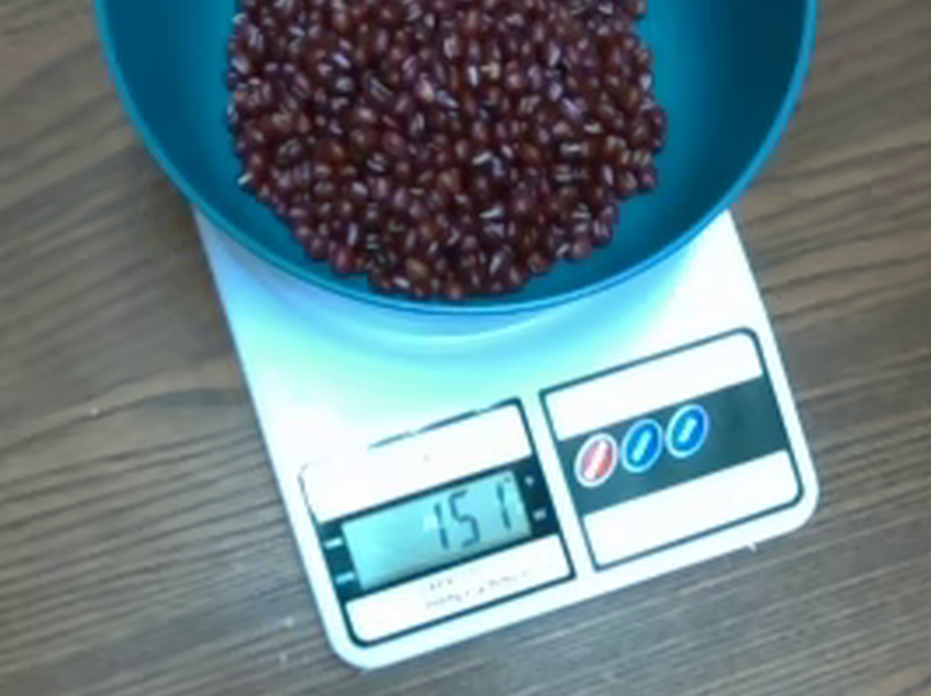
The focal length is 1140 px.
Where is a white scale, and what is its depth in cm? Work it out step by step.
Pixel: (537, 456)
Endpoints: (271, 450), (759, 299)
Size in pixels = √((759 - 271)² + (450 - 299)²) = 511 px
Actual size ≈ 15.2 cm
Distance = focal length · actual size / size in pixels = 1140 · 15.2 / 511 = 33.9 cm
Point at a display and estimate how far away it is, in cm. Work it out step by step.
Pixel: (460, 519)
Endpoints: (351, 557), (524, 502)
Size in pixels = √((524 - 351)² + (557 - 502)²) = 182 px
Actual size ≈ 5.3 cm
Distance = focal length · actual size / size in pixels = 1140 · 5.3 / 182 = 33.2 cm
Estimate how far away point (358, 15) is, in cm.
30.8
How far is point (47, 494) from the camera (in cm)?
34.5
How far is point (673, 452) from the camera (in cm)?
33.9
